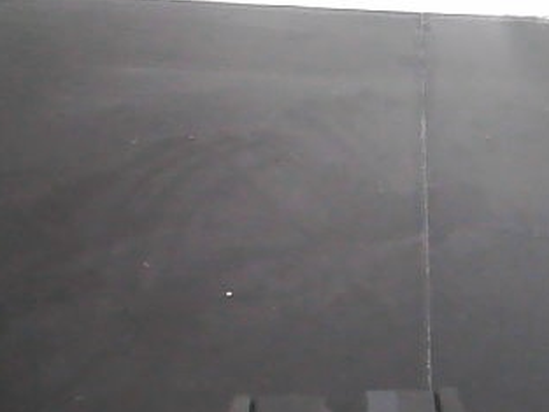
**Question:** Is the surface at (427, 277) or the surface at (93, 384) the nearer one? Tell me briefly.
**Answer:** The surface at (93, 384) is closest.

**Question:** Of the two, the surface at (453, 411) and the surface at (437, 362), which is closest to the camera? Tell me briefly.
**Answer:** I'd say the surface at (453, 411).

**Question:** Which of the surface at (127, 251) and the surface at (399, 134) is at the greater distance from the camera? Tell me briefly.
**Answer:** Probably the surface at (399, 134).

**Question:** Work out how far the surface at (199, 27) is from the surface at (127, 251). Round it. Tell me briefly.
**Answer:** Estimated: 14 in.

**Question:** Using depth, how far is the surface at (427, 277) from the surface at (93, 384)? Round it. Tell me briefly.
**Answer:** Somewhere around 6 in.

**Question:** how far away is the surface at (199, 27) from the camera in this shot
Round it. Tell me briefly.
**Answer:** I'd say 29 in.

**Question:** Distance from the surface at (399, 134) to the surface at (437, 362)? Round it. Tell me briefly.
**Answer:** It's about 9 in.

